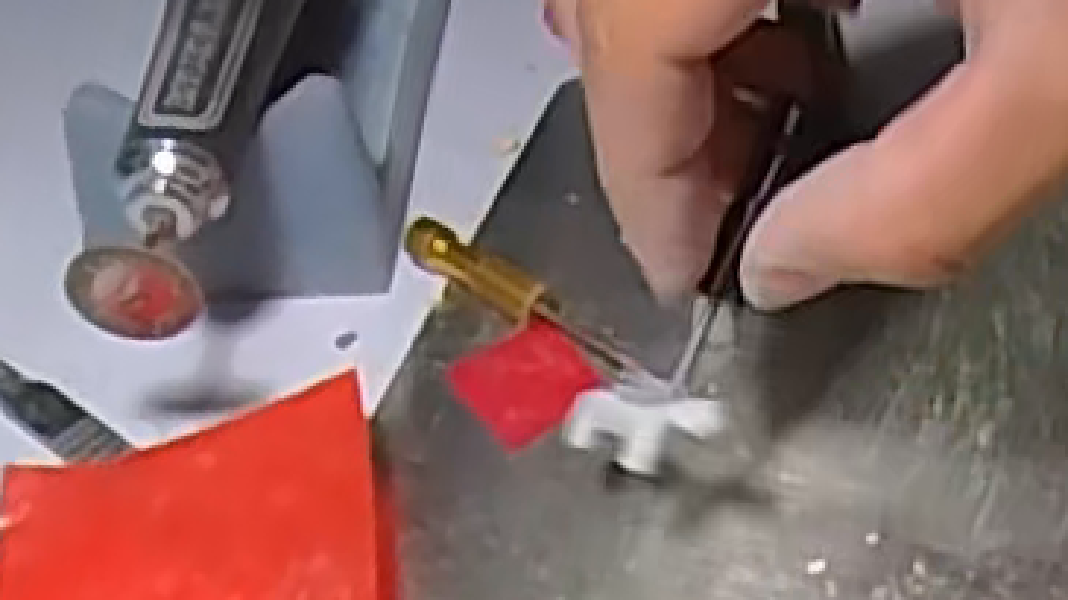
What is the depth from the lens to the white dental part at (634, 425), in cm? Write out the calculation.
Edge pixels: (579, 398), (718, 437)
Real span across the view ~ 2.2 cm
Span in the image = sqrt((718 - 579)**2 + (437 - 398)**2) = 144 px
Focal length ~ 1730 px
Distance from the camera = focal length * real span / span in the image = 1730 * 2.2 / 144 = 26.4 cm
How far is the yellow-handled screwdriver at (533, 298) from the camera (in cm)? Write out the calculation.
Edge pixels: (406, 228), (652, 375)
Real span across the view ~ 5.3 cm
Span in the image = sqrt((652 - 406)**2 + (375 - 228)**2) = 287 px
Distance from the camera = focal length * real span / span in the image = 1730 * 5.3 / 287 = 31.9 cm
